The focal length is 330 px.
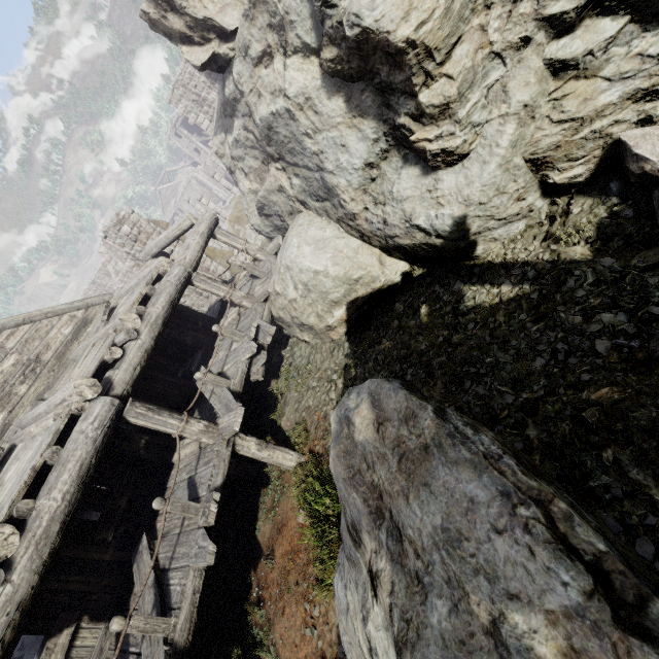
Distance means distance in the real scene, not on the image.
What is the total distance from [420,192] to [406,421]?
4526 millimetres

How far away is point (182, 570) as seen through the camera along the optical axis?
5277mm

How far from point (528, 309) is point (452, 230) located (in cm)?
177

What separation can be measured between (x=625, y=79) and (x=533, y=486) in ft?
16.9

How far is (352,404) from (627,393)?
3.07m

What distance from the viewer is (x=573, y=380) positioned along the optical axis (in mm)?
4133

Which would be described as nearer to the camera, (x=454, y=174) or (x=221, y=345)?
(x=454, y=174)

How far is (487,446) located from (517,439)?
2744 millimetres

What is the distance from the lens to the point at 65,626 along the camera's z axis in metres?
5.61

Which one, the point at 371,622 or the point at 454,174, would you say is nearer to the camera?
the point at 371,622

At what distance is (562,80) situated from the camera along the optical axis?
430 cm

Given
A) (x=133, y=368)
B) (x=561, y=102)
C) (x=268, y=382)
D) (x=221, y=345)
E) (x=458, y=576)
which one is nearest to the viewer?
(x=458, y=576)

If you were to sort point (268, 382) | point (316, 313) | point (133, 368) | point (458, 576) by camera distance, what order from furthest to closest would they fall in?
point (268, 382) → point (316, 313) → point (133, 368) → point (458, 576)

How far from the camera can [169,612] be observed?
5.00 meters

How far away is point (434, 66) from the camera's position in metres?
4.48

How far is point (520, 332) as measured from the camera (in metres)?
4.93

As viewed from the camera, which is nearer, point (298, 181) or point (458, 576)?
point (458, 576)

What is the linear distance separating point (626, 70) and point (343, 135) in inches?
161

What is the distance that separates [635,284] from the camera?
13.2 ft

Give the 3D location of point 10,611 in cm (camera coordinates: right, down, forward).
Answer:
(-393, 347, 406)

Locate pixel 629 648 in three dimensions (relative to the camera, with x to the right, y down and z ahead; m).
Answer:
(1.15, 1.23, 1.27)

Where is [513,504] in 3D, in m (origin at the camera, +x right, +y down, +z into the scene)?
(1.00, 0.95, 1.79)

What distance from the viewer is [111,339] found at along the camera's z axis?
691 cm
